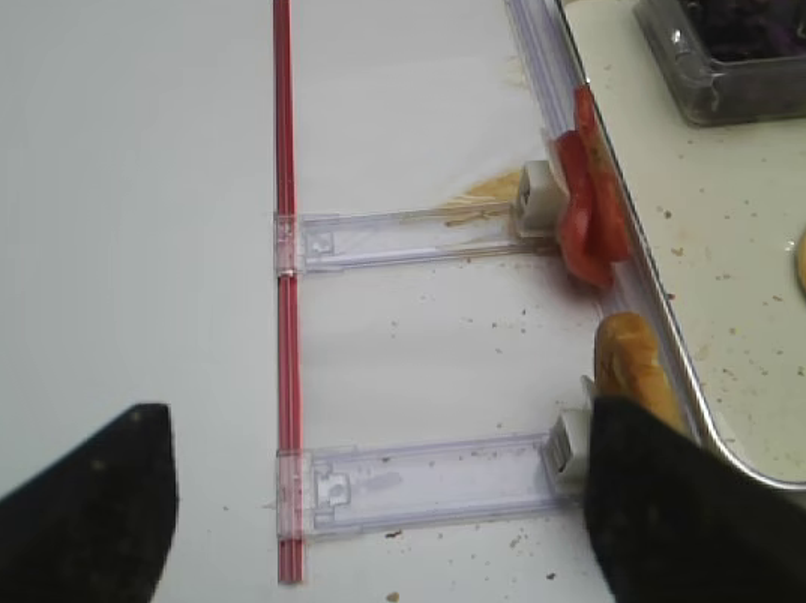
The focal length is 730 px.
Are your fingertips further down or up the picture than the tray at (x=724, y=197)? down
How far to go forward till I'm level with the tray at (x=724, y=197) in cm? 29.0 cm
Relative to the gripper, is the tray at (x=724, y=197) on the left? no
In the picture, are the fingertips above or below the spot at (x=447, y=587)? above
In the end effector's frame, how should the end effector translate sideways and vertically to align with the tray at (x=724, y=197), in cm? right: 19.2 cm, down: 3.4 cm
